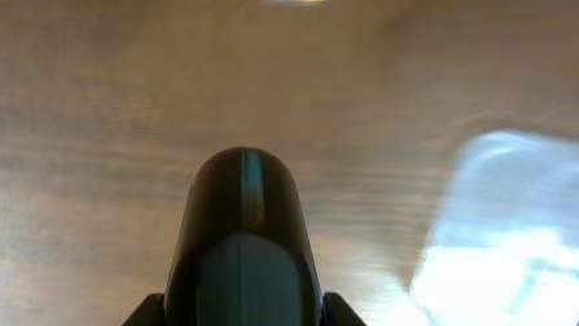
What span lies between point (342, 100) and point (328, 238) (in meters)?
0.079

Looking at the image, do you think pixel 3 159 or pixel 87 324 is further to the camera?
pixel 87 324

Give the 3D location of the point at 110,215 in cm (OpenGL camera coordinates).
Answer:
(-9.8, -2.9, -22.4)

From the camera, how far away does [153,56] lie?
20.0 cm

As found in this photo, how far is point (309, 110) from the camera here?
0.713ft

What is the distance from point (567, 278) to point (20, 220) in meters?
0.319

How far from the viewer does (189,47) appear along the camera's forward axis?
0.658ft

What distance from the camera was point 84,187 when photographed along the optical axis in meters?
0.218

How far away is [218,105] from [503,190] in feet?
0.532

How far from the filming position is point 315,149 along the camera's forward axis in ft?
0.737

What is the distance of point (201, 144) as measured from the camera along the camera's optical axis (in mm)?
216

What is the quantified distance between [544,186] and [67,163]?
0.257 meters

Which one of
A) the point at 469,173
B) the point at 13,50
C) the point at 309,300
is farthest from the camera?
the point at 469,173

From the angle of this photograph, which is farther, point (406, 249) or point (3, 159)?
point (406, 249)

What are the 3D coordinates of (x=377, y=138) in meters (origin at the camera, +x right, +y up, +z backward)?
(0.045, 0.013, -0.226)

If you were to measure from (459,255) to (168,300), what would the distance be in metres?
0.214

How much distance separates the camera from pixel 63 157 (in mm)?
211

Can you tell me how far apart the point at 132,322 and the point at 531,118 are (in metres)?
0.225

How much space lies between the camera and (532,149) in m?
0.238

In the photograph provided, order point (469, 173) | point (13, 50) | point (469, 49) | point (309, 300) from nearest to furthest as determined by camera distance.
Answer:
point (309, 300)
point (13, 50)
point (469, 49)
point (469, 173)

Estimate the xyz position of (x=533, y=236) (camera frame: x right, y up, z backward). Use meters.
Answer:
(0.139, -0.042, -0.255)

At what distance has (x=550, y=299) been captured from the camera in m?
0.272

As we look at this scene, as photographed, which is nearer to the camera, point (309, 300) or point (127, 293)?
point (309, 300)
